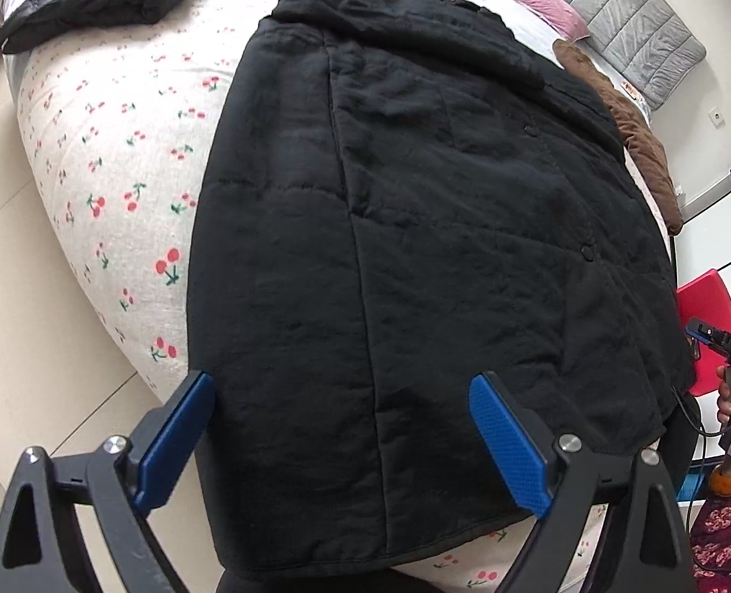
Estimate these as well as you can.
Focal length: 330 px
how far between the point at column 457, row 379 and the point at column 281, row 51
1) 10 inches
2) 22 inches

1

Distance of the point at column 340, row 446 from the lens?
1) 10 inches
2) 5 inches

2

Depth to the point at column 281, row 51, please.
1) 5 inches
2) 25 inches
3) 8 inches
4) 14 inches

3

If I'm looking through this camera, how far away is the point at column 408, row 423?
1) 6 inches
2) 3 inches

1

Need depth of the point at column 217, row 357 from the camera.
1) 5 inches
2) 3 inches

1

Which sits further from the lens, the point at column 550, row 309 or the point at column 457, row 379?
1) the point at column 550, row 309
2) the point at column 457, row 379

1

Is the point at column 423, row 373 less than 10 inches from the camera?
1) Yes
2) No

1

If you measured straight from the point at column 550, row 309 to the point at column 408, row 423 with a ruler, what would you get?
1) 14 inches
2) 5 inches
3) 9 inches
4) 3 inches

2

